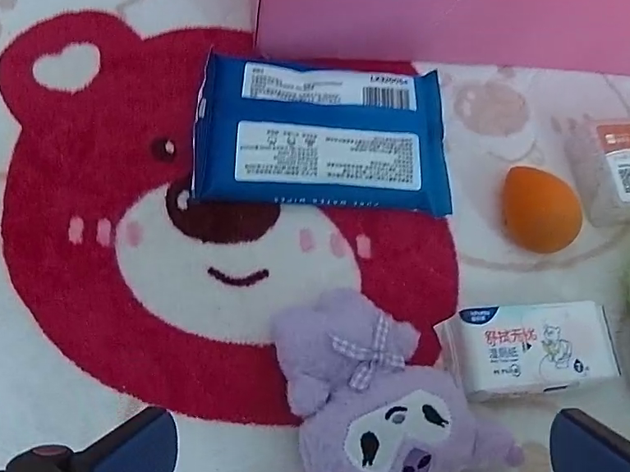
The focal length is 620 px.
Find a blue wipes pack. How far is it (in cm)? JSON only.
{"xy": [319, 139], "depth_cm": 29.2}
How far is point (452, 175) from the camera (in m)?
0.328
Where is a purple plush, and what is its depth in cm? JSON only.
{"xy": [394, 431], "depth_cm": 24.1}
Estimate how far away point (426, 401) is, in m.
0.254
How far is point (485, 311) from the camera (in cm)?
28.7
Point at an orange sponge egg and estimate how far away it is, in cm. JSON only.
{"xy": [541, 208], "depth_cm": 30.2}
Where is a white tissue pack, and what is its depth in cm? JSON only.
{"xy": [532, 348], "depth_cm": 28.4}
